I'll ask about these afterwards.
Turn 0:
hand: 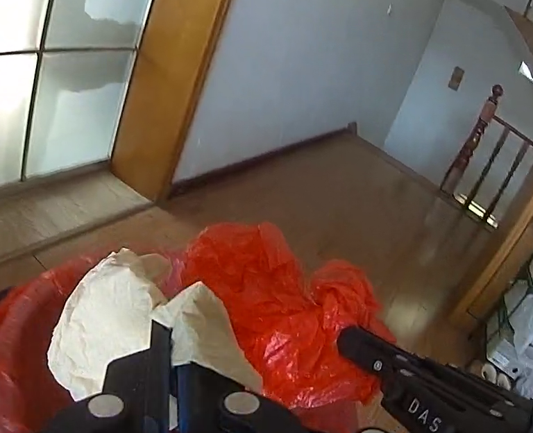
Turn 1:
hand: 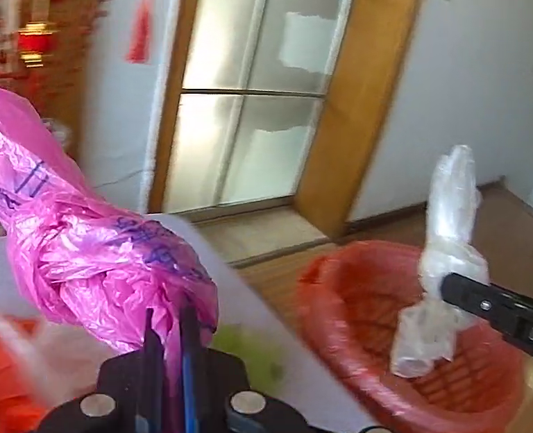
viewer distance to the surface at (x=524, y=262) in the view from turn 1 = 8 ft
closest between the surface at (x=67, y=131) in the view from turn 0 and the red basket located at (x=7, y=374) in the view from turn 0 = the red basket located at (x=7, y=374) in the view from turn 0
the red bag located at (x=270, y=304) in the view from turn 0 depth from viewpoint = 1 ft
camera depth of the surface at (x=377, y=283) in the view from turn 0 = 6 ft
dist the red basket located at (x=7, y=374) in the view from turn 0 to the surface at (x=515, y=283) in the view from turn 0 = 6 ft
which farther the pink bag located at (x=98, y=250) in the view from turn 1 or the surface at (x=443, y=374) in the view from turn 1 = the surface at (x=443, y=374) in the view from turn 1
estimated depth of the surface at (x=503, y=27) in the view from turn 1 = 7 ft
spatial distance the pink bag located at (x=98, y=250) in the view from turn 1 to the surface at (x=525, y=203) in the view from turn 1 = 15 ft
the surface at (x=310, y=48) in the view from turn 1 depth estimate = 5 ft
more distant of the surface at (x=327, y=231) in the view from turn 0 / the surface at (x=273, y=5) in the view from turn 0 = the surface at (x=327, y=231) in the view from turn 0
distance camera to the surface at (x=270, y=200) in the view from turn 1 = 7 ft
